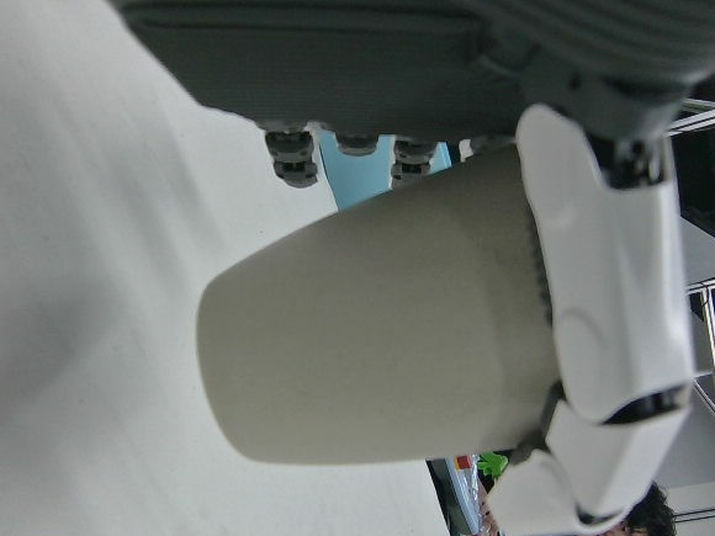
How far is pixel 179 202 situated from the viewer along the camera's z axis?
295 millimetres

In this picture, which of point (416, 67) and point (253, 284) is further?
point (253, 284)

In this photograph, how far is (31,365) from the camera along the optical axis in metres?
0.181

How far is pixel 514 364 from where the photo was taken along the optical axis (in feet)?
0.345

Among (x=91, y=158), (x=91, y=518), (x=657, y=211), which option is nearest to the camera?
(x=657, y=211)

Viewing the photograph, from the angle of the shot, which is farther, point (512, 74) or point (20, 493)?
point (20, 493)

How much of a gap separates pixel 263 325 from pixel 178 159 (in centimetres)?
20.5

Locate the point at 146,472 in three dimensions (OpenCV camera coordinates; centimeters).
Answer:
(-8.1, 7.9, 21.9)

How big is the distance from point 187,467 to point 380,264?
0.172m

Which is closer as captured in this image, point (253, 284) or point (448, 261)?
point (448, 261)

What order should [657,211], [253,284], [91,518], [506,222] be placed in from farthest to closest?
[91,518], [253,284], [506,222], [657,211]

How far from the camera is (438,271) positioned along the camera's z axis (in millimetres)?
110

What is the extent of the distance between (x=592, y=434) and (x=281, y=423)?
6.8cm

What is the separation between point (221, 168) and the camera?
0.354 meters

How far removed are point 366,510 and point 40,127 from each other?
358mm

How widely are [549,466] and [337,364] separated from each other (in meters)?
0.044

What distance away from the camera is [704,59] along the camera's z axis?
0.062 m

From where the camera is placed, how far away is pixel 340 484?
0.407m

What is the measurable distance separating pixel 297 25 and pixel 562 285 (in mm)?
51

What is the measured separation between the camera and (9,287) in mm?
181

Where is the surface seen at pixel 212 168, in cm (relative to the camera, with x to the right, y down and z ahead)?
(-8.7, -6.0, 34.3)

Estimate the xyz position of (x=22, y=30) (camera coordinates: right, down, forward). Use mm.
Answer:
(-128, -91, 218)

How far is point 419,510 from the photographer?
0.600 meters
